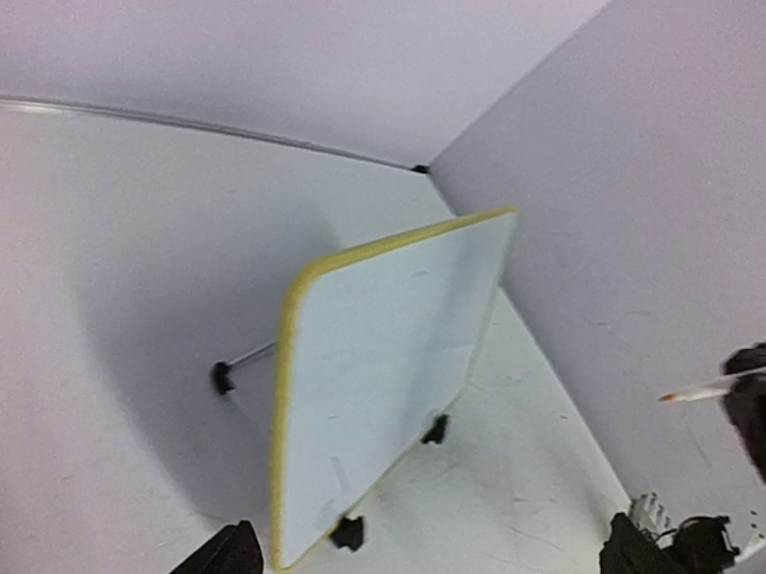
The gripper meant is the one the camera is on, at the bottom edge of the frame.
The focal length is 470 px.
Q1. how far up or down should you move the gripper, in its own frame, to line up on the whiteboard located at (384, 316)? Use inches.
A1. 1.0 inches down

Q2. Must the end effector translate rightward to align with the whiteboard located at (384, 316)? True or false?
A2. False

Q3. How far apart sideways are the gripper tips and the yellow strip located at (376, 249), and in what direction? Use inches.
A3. 1.1 inches left

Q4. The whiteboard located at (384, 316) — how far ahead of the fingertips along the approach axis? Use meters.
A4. 0.165 meters

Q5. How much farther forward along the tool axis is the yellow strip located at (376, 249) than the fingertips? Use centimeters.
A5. 14.7 centimeters

